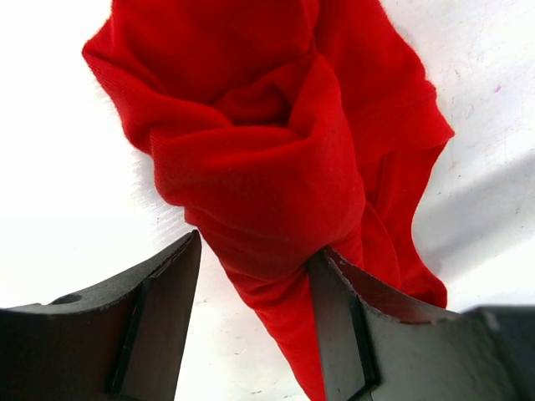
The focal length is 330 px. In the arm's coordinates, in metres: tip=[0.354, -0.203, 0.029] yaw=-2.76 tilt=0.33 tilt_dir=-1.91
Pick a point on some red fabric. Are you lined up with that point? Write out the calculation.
Red fabric: at (288, 123)
Where the gripper would land: (253, 241)
Offset right in the picture: about 0.014 m
Offset up in the picture: about 0.056 m
Picture right, in the arm's axes = (cos(yaw), sin(yaw)) = (cos(-2.76), sin(-2.76)) = (-0.928, -0.372)
Picture up, in the arm's axes = (-sin(yaw), cos(yaw)) = (0.372, -0.928)
Move = offset right * picture right + offset up * picture up = 0.014 * (-0.928, -0.372) + 0.056 * (0.372, -0.928) = (0.008, -0.057) m
New position = tip + move = (0.354, -0.203) + (0.008, -0.057) = (0.362, -0.260) m
Length of the move = sqrt(0.008^2 + (-0.057)^2) = 0.058 m
Lined up (within 0.02 m)? 0.058 >= 0.02, so no
